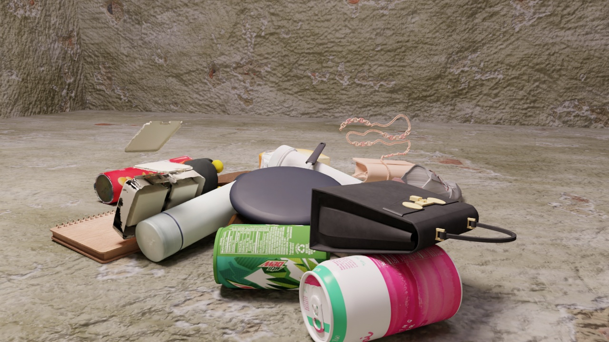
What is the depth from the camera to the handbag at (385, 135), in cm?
108.6
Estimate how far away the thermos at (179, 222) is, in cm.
72.5
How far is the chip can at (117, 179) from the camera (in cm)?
100.7
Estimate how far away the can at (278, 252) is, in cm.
57.0
